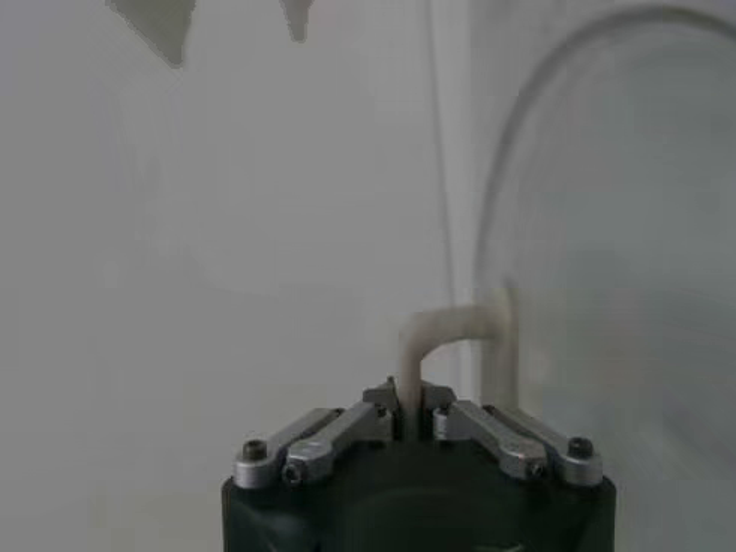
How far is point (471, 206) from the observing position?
467 mm

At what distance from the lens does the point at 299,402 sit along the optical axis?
54.4 centimetres

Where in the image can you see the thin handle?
(438, 333)

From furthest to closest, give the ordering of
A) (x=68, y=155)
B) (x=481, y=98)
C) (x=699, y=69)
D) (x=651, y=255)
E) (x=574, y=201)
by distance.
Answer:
(x=68, y=155) > (x=481, y=98) > (x=574, y=201) > (x=651, y=255) > (x=699, y=69)

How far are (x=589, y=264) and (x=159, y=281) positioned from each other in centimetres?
42.6

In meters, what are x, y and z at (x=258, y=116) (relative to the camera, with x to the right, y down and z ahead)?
(-0.114, -0.166, 0.515)

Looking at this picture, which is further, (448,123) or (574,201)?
(448,123)

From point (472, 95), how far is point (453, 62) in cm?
6.4

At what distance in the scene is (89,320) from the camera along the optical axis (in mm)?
518

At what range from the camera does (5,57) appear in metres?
0.490

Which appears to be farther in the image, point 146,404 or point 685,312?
point 146,404

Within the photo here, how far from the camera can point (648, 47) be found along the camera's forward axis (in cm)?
19.8

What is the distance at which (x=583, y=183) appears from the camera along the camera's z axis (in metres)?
0.259

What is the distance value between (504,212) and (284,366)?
293 millimetres

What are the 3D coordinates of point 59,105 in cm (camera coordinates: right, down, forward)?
(-31.1, -17.1, 49.8)

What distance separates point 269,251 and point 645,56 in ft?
1.314

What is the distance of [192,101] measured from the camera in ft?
1.667

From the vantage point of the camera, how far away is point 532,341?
0.351 meters

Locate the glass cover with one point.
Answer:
(675, 270)
